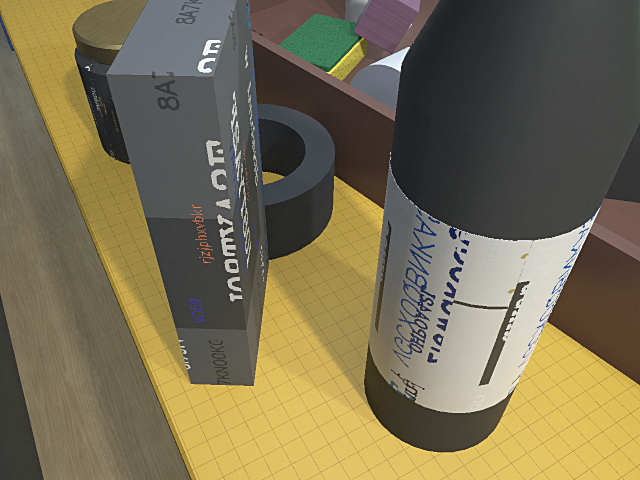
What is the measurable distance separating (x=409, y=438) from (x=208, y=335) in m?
0.112

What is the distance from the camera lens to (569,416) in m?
0.306

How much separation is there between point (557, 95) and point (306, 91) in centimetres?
28.5

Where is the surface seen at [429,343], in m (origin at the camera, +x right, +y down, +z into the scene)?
(0.044, 0.042, 0.234)

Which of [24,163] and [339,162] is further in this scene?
[24,163]

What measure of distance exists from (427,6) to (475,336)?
0.534 meters

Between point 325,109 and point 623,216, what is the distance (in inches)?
8.84

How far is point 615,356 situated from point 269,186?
0.728 feet

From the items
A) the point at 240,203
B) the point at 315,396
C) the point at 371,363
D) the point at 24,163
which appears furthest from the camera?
the point at 24,163

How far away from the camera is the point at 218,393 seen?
1.029 feet

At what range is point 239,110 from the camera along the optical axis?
241 millimetres

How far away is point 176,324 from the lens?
27.9 cm

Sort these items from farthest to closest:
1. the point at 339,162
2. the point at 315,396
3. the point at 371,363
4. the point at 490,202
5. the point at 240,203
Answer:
the point at 339,162, the point at 315,396, the point at 371,363, the point at 240,203, the point at 490,202

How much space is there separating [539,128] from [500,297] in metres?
0.069

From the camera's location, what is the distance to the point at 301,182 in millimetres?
365

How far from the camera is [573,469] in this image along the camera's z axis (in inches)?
11.27

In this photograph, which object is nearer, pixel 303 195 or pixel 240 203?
pixel 240 203

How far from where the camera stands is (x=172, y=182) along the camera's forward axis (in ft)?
0.710

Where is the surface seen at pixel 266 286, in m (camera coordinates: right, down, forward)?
(-0.034, 0.029, 0.367)

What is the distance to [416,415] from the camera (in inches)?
10.76

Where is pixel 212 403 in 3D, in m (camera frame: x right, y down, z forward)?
(-0.057, 0.087, 0.310)

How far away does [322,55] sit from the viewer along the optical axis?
514mm

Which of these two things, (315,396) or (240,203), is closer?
(240,203)
